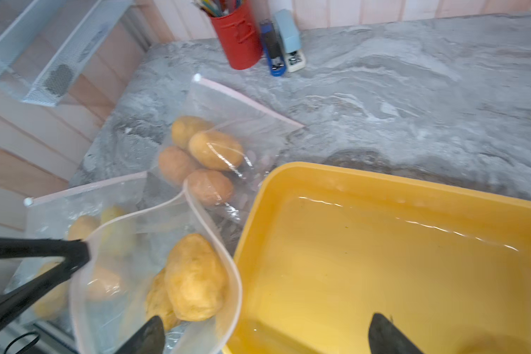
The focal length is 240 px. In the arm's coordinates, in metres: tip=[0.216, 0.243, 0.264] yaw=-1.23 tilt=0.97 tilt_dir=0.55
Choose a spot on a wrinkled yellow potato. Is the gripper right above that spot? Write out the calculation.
Wrinkled yellow potato: at (187, 125)
Spot straight below the gripper: (324, 326)
Error right in the image ≈ -0.206 m
Error up in the image ≈ 0.298 m
Image right, in the arm's axes = (cos(yaw), sin(yaw)) = (cos(-1.23), sin(-1.23)) = (0.334, -0.942)
Image up, in the arm's axes = (-sin(yaw), cos(yaw)) = (0.942, 0.334)
Move = error right × image right + error up × image up = -0.206 × (0.334, -0.942) + 0.298 × (0.942, 0.334) = (0.212, 0.294) m
New position = tip + move = (0.216, 0.243) + (0.212, 0.294) = (0.428, 0.537) m
Distance to move = √(0.212² + 0.294²) = 0.362 m
Lined up (within 0.02 m)? 0.362 ≥ 0.02, so no
